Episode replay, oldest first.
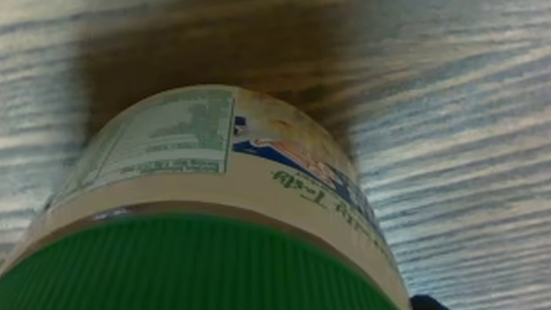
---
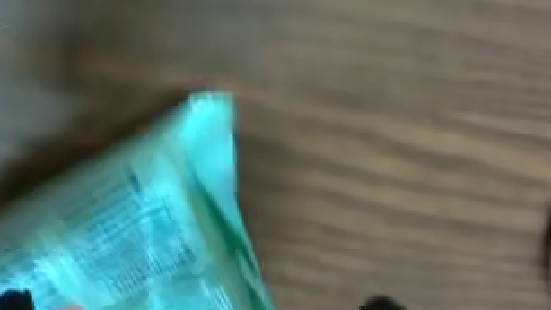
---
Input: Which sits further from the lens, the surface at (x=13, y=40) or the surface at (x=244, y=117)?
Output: It would be the surface at (x=244, y=117).
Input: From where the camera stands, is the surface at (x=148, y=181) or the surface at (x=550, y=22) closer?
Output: The surface at (x=148, y=181) is nearer the lens.
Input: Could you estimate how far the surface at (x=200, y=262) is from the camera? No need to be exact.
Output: It's about 14 cm away.
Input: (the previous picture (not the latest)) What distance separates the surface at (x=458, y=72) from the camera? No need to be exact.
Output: I'd estimate 13 cm.
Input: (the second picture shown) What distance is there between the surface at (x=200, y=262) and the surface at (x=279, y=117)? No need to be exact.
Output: Straight line: 4 cm.
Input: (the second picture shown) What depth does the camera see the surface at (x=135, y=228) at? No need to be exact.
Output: Around 13 cm.
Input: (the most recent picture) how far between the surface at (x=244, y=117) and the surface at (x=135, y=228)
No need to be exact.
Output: Looks like 4 cm.
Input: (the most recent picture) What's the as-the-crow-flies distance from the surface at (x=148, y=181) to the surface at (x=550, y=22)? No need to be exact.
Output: Roughly 11 cm in a straight line.
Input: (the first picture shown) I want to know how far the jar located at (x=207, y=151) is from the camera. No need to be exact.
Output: Roughly 9 cm from the viewpoint.
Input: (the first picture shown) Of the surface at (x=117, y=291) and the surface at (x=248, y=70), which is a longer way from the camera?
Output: The surface at (x=248, y=70) sits farther back.
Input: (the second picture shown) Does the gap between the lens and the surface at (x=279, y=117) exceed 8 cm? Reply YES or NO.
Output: YES
